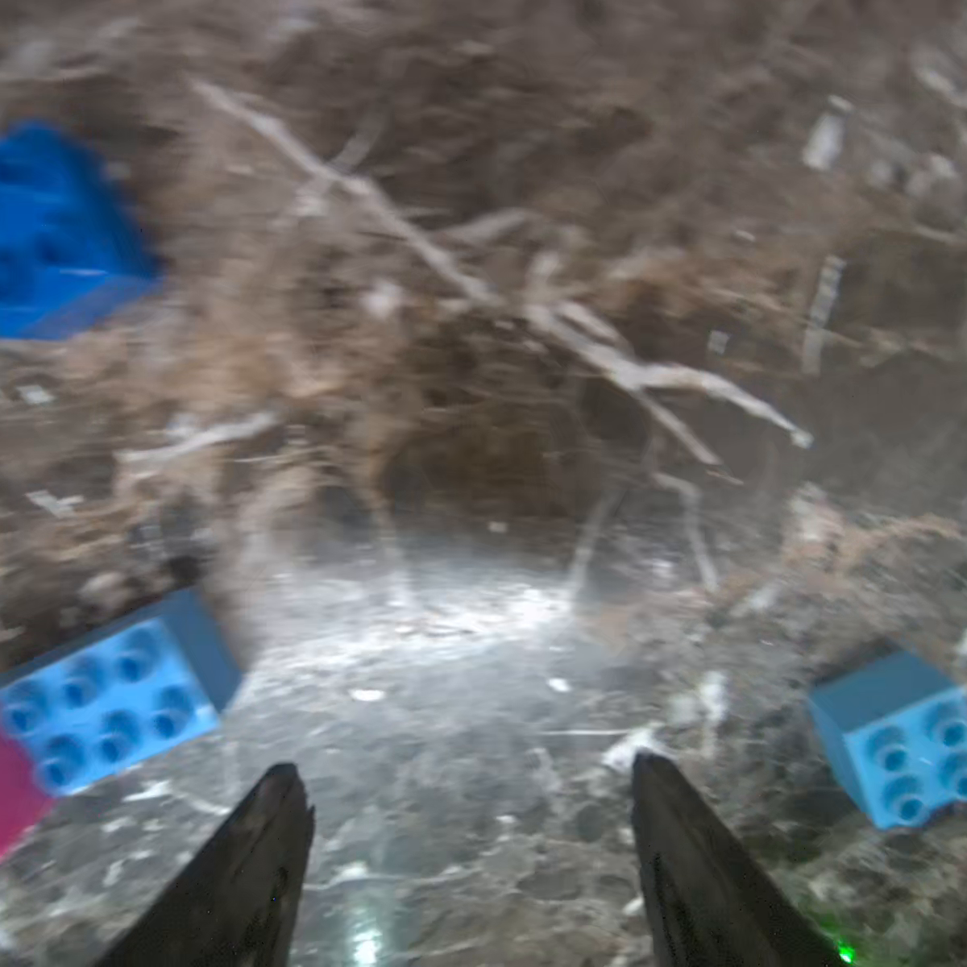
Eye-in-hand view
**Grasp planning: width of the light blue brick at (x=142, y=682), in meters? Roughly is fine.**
0.03 m

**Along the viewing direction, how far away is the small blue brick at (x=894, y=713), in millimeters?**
145 mm

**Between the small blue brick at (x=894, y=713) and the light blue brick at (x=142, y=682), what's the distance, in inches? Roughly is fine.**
8 in

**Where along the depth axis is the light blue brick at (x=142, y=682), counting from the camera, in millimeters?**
136 mm

